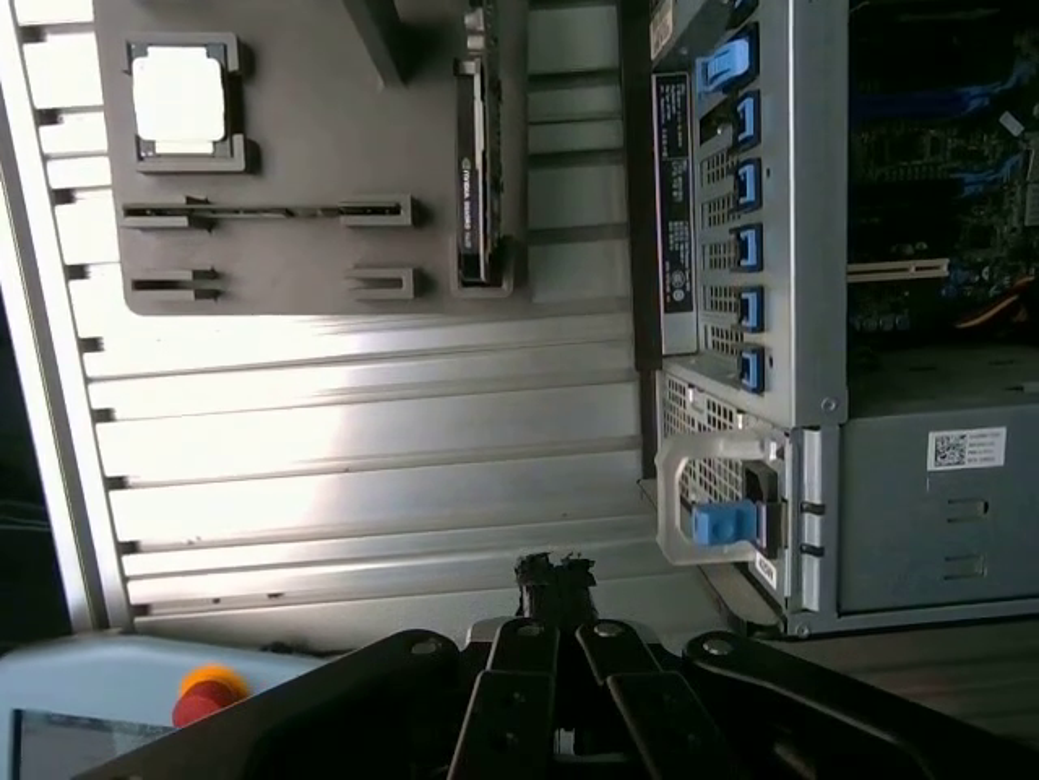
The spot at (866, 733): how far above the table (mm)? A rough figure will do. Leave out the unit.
284
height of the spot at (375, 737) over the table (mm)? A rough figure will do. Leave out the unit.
273
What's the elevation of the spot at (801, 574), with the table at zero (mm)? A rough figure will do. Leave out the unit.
162
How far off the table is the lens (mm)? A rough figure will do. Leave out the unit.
355
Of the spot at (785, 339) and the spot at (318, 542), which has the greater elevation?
spot at (785, 339)
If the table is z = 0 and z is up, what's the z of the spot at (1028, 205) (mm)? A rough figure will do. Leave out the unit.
17
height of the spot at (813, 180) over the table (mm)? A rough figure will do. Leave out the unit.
162
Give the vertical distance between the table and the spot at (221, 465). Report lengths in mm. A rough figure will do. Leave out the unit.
0
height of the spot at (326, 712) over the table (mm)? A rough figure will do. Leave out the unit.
279
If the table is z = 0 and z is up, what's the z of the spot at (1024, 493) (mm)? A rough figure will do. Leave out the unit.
160
